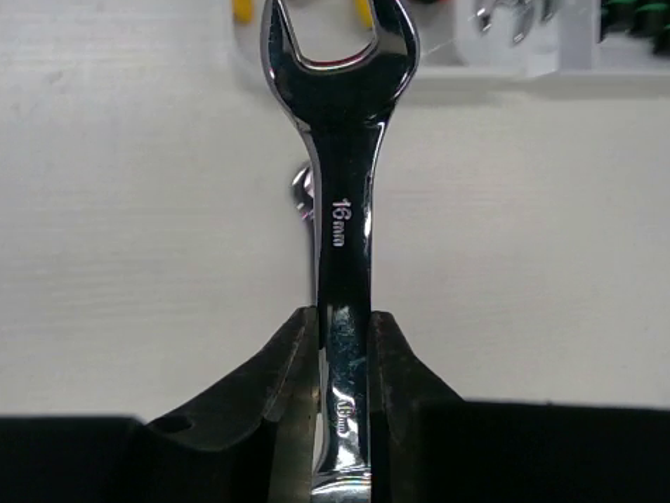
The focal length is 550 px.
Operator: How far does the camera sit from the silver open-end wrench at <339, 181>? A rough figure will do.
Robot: 13 cm
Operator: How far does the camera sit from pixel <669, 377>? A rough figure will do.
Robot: 35 cm
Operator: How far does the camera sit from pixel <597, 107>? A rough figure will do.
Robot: 31 cm
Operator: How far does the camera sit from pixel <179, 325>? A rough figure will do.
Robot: 28 cm
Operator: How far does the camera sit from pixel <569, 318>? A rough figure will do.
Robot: 32 cm
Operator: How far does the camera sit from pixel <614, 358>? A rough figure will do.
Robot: 34 cm
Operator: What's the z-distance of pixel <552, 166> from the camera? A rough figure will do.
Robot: 31 cm
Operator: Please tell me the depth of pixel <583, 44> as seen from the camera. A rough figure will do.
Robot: 29 cm
